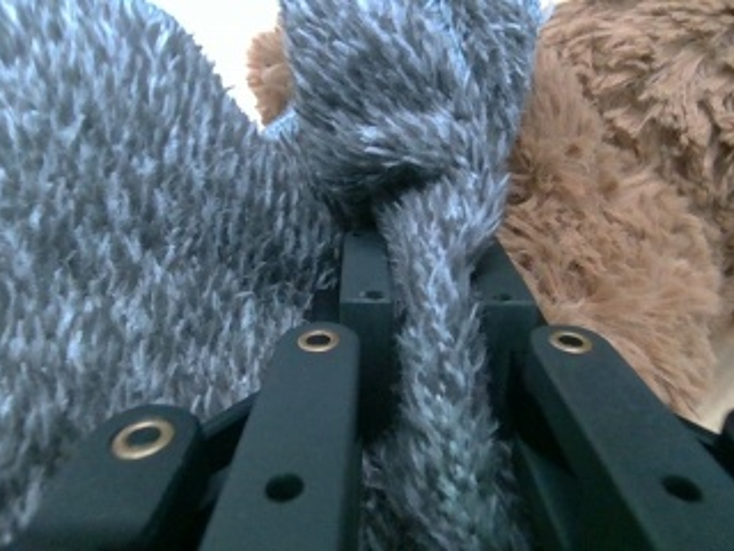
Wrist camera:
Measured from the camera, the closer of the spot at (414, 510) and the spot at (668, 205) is the spot at (414, 510).
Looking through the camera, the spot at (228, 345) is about 4.1 inches away.
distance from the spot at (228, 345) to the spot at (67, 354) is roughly 1.1 inches
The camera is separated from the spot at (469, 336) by 3.3 inches.
